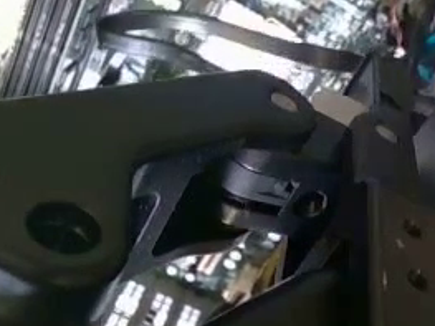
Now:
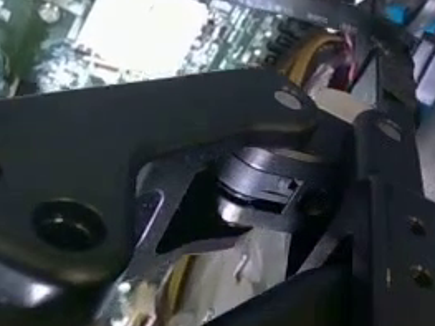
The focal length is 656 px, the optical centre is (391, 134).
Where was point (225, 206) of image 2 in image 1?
on the gripper
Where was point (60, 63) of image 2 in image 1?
hidden
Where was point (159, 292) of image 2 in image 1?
[258, 274]
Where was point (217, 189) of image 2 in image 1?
on the gripper
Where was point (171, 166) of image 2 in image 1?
on the gripper
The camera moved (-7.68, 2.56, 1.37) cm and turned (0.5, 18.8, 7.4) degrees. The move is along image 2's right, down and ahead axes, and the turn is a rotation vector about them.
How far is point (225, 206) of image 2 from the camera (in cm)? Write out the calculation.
Same point in image 1: it moves with the camera, so can't triangulate
Depth by eye: about 10.5 cm
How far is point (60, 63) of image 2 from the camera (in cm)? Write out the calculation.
Same point in image 1: hidden, so can't triangulate
Depth by eye: about 29.6 cm
